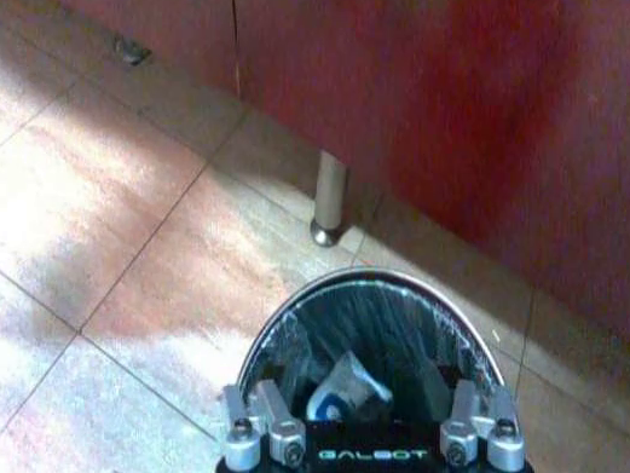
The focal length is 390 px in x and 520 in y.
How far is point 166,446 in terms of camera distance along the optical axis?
0.535 metres

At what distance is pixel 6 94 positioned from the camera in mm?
774

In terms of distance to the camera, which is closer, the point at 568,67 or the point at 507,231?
the point at 568,67

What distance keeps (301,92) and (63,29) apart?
2.212 feet

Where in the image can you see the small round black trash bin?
(311, 313)

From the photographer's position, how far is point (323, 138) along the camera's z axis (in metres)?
0.503

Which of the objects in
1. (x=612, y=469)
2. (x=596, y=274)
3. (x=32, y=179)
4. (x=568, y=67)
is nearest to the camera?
(x=568, y=67)

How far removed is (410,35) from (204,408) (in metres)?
0.449

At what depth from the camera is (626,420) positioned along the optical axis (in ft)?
1.910

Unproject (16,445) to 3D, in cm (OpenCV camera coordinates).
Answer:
(-37.9, 20.0, 52.1)

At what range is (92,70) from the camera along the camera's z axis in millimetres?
828

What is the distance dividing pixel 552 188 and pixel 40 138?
814 mm

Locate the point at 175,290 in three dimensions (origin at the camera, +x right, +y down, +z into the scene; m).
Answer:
(-0.216, 0.064, 0.629)

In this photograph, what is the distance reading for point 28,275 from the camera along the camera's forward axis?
623 millimetres

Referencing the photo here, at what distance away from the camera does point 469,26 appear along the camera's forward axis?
336 mm

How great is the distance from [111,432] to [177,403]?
0.083 meters

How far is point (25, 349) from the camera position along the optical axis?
574mm

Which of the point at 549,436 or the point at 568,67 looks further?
the point at 549,436
